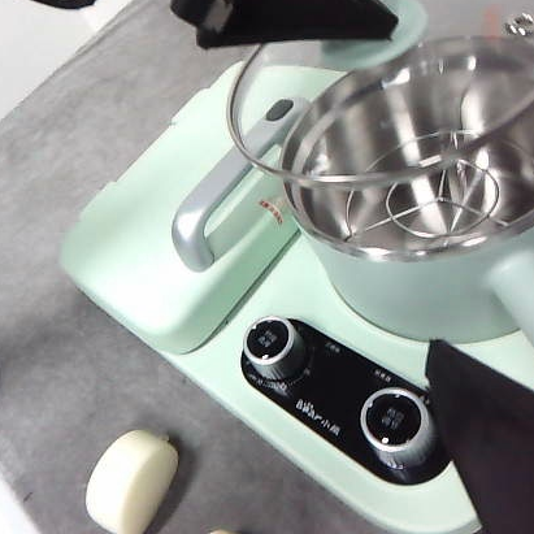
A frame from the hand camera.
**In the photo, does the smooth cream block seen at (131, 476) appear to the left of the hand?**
yep

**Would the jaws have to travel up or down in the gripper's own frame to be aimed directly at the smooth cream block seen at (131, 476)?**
In the gripper's frame, pointing straight at the smooth cream block seen at (131, 476) requires the gripper to move down.

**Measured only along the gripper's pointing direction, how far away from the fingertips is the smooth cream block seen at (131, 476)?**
Ignoring sideways offset, the smooth cream block seen at (131, 476) is ahead of the fingertips along the gripper's axis by 181 mm.

